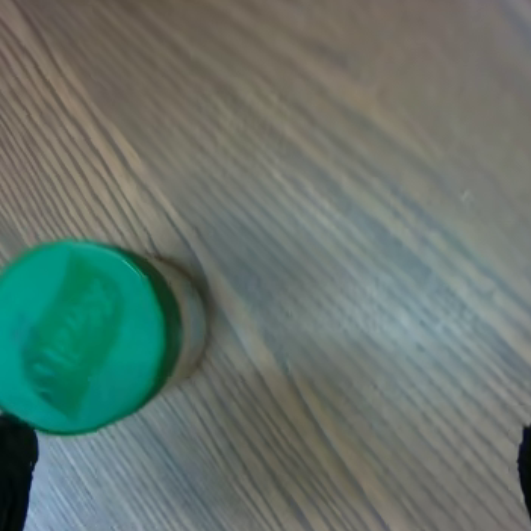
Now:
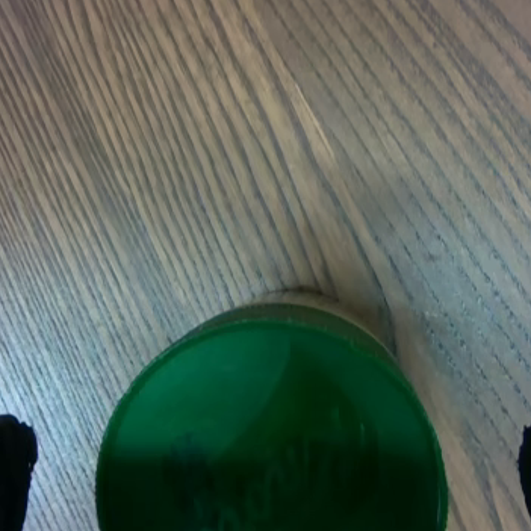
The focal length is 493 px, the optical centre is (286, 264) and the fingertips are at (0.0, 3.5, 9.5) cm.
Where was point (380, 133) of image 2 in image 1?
[174, 146]
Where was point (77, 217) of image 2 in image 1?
out of view
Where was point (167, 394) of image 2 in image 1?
[5, 292]
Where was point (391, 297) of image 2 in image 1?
[197, 251]
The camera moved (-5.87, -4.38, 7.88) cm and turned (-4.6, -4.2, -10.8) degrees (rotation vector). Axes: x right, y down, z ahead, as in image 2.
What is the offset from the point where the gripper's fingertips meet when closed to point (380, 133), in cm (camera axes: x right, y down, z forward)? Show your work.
Same point in image 1: (174, 146)
Lens distortion: small
With the camera's turn undone = (174, 146) rotated by (4.6, 4.2, 10.8) degrees = (237, 89)
Disparity in x = 237 - 380 = -143 px
Pixels from centre = 237 - 286 = -49 px
Depth = (focal length * move right - pixels from centre * move ahead) / disparity = (493 * (-5.87) - (-49) * 7.88) / (-143) = (-2893.91 - (-386.12)) / (-143) = -2507.79 / (-143) = 17.5 cm
Right of the camera = (x - centre x) * depth / focal length = (380 - 286) * 17.5 / 493 = 3.3 cm
Down from the camera = (y - centre y) * depth / focal length = (133 - 264) * 17.5 / 493 = -4.7 cm
Offset = (right, down, depth) - fingertips = (3.3, -4.7, 17.5) - (0.0, 3.5, 9.5) = (3.3, -8.2, 8.0) cm
Would the fingertips close on that exact spot? no
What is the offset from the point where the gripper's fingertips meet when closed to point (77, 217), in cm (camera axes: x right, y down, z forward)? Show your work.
Same point in image 1: out of view, so can't triangulate
Estimated depth ≈ 18.0 cm
Right of the camera = (x - centre x) * depth / focal length = (77 - 286) * 18.0 / 493 = -7.6 cm
Down from the camera = (y - centre y) * depth / focal length = (217 - 264) * 18.0 / 493 = -1.7 cm
Offset = (right, down, depth) - fingertips = (-7.6, -1.7, 18.0) - (0.0, 3.5, 9.5) = (-7.6, -5.2, 8.5) cm
Would the fingertips close on that exact spot? no
